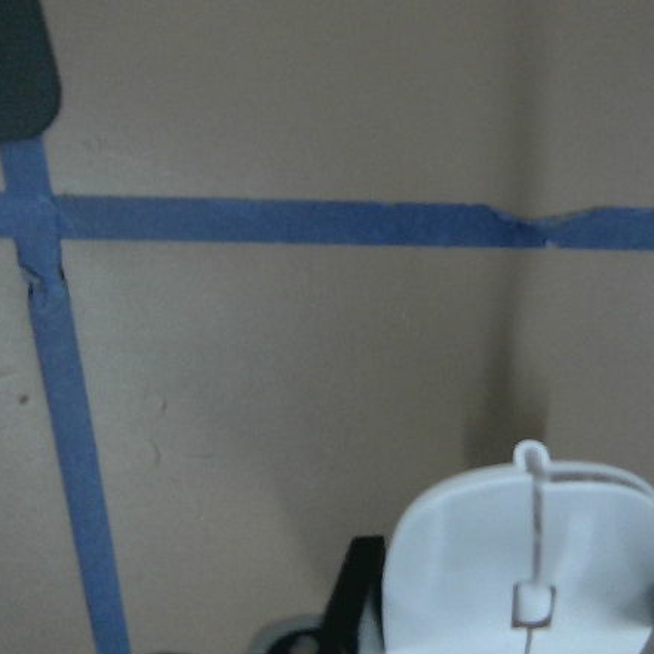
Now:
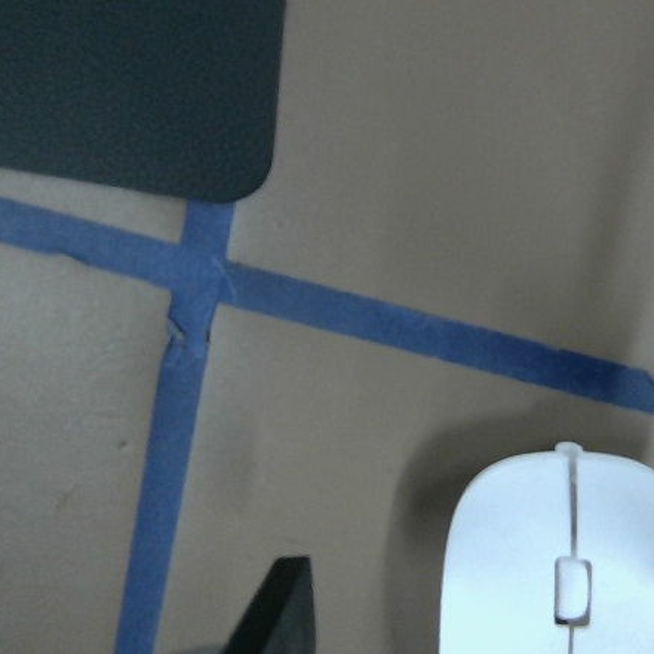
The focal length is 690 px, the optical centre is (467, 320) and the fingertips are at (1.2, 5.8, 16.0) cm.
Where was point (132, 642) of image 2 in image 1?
[98, 589]
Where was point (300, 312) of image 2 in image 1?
[139, 229]
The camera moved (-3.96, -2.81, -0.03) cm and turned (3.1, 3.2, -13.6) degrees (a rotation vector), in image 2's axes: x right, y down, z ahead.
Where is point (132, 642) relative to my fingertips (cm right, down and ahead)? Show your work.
In image 1: (98, 589)
Lens distortion: small
With the camera's turn undone = (98, 589) rotated by (-3.1, -3.2, 13.6) degrees = (-22, 538)
Parallax in x = -22 - 132 = -154 px
Pixels from centre = -22 - 467 = -489 px
Depth = (focal length * move right - pixels from centre * move ahead) / parallax = (690 * (-3.96) - (-489) * (-0.03)) / (-154) = (-2732.4 - 14.67) / (-154) = -2747.07 / (-154) = 17.8 cm
Right of the camera = (x - centre x) * depth / focal length = (132 - 467) * 17.8 / 690 = -8.6 cm
Down from the camera = (y - centre y) * depth / focal length = (642 - 320) * 17.8 / 690 = 8.3 cm
From the fingertips = (right, down, depth) - fingertips = (-8.6, 8.3, 17.8) - (1.2, 5.8, 16.0) = (-9.8, 2.5, 1.8) cm
Would the fingertips close on that exact spot? no
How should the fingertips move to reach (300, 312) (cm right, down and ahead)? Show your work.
In image 1: (139, 229)
Lens distortion: small
With the camera's turn undone = (139, 229) rotated by (-3.1, -3.2, 13.6) degrees = (121, 184)
Parallax in x = 121 - 300 = -179 px
Pixels from centre = 121 - 467 = -346 px
Depth = (focal length * move right - pixels from centre * move ahead) / parallax = (690 * (-3.96) - (-346) * (-0.03)) / (-179) = (-2732.4 - 10.38) / (-179) = -2742.78 / (-179) = 15.3 cm
Right of the camera = (x - centre x) * depth / focal length = (300 - 467) * 15.3 / 690 = -3.7 cm
Down from the camera = (y - centre y) * depth / focal length = (312 - 320) * 15.3 / 690 = -0.2 cm
From the fingertips = (right, down, depth) - fingertips = (-3.7, -0.2, 15.3) - (1.2, 5.8, 16.0) = (-4.9, -6.0, -0.7) cm
Would the fingertips close on that exact spot? no
